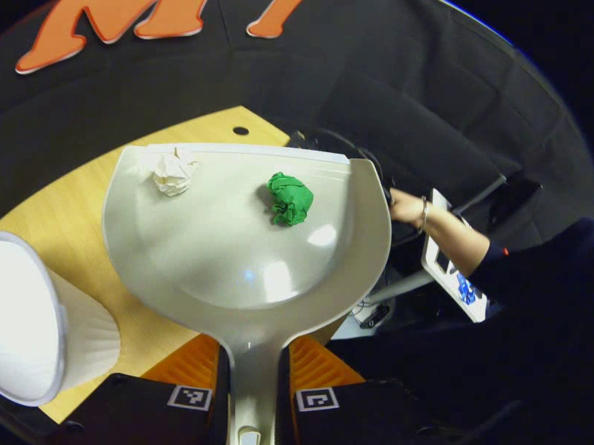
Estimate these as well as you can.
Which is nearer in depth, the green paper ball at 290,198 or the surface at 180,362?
the surface at 180,362
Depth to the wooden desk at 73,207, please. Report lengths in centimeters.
~36.7 cm
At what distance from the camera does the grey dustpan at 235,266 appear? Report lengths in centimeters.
~15.9 cm
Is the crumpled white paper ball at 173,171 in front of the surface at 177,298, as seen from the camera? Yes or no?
no
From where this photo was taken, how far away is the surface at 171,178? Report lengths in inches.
~5.9 in
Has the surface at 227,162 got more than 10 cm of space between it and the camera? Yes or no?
yes
